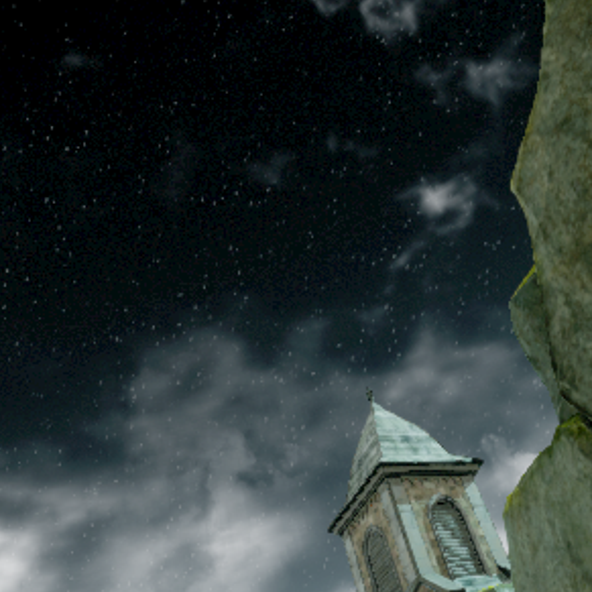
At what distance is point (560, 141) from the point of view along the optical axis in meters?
4.54

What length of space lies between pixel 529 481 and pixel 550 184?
252 centimetres

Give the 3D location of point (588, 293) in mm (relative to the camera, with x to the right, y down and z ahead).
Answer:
(2039, -15, 4236)

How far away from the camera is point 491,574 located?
2653 cm

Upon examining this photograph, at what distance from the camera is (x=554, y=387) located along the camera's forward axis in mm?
6305

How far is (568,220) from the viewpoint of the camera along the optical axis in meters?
4.46

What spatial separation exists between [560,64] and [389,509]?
25961 millimetres

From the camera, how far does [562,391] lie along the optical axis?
4460 millimetres

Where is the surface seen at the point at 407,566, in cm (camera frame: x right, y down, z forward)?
(471, 1099, 2627)

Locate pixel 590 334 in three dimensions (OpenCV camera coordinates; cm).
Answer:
(204, 27, 421)

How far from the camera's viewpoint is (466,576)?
86.1 feet

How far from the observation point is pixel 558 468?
15.6 feet

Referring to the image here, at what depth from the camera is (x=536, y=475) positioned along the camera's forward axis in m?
5.22

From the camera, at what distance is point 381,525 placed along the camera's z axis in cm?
2853
